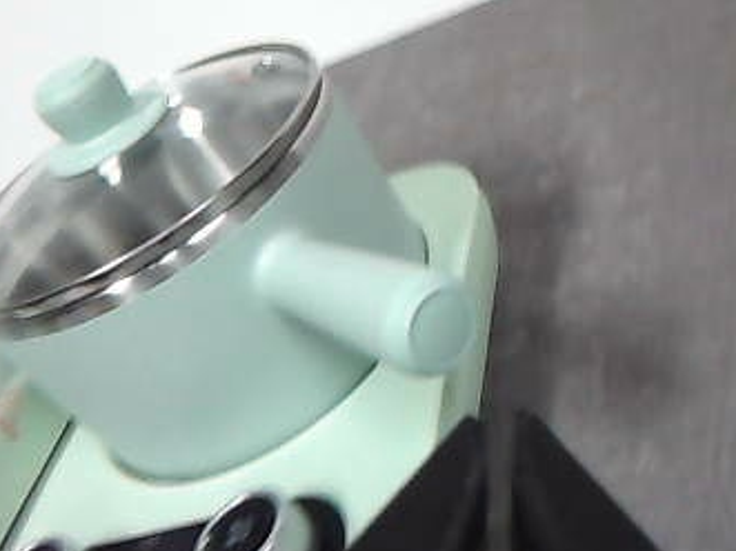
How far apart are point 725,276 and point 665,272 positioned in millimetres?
28

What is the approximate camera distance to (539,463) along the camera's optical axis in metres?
0.107

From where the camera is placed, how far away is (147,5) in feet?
2.662

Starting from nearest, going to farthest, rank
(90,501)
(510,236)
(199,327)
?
(199,327) → (90,501) → (510,236)

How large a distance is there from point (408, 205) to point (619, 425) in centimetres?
14.0

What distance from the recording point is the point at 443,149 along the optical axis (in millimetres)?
594

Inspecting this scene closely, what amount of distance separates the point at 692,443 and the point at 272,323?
150mm

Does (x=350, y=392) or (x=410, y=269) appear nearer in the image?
(x=410, y=269)

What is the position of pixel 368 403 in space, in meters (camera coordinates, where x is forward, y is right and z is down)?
(0.361, 0.000, 0.045)

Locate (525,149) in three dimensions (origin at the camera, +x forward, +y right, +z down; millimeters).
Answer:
(545, 87, -69)

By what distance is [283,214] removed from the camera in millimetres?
340

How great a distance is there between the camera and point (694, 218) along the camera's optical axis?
42.7 centimetres

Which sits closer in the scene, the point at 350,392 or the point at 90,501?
the point at 350,392

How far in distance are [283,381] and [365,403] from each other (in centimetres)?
3.0

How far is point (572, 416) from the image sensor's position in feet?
1.252

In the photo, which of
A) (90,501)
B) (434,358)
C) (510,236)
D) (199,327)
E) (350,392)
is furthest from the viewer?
(510,236)

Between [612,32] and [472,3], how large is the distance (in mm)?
178

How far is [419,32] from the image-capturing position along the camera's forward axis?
756 mm

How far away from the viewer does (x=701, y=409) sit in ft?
1.148

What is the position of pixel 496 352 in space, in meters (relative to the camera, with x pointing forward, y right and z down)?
(0.432, 0.055, 0.033)

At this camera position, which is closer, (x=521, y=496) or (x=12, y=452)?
(x=521, y=496)

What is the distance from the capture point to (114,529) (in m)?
0.384

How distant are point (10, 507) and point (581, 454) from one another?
0.727 feet
